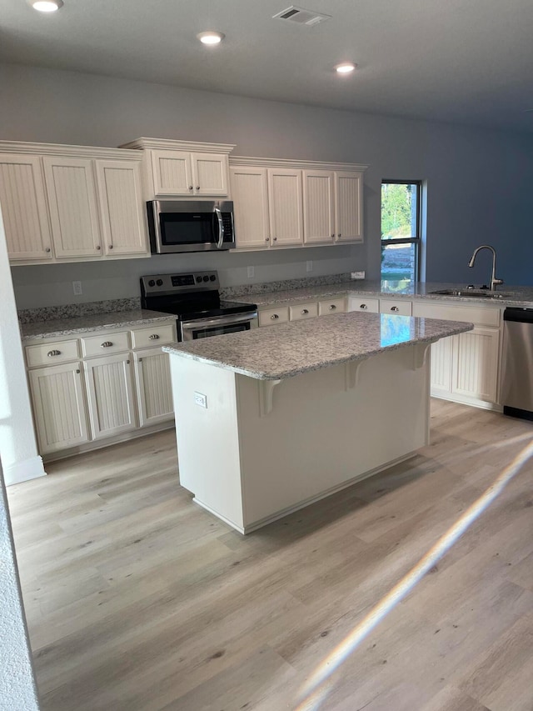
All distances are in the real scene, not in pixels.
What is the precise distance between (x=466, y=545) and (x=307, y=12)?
9.85 feet

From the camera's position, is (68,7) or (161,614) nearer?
(161,614)

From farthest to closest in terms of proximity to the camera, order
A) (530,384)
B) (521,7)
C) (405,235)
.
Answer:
(405,235)
(530,384)
(521,7)

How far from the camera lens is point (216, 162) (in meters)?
4.33

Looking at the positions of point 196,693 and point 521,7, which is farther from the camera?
point 521,7

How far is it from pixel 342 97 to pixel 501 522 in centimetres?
416

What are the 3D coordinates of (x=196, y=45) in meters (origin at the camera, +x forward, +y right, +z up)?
(3.52, -0.47, 2.06)

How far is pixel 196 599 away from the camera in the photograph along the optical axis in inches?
85.9

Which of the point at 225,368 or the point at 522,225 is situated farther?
the point at 522,225

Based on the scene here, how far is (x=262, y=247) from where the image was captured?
4.90 m

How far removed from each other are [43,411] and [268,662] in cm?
234

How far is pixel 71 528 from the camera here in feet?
9.17

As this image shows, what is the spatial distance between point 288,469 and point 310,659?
3.33ft

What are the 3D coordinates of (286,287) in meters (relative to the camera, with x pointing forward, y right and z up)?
(5.49, 0.20, 0.70)

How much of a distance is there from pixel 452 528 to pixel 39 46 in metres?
3.79

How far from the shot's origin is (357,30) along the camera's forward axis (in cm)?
339

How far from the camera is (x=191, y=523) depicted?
277 centimetres

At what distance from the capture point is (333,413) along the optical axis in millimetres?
2902

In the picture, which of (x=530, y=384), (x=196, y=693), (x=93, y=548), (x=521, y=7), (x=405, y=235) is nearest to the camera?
(x=196, y=693)

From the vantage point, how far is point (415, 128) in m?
6.40

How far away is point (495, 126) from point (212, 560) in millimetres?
6957

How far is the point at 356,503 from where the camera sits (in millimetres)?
2895

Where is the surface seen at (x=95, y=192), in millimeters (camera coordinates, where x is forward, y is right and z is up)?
(3812, -1235, 1172)
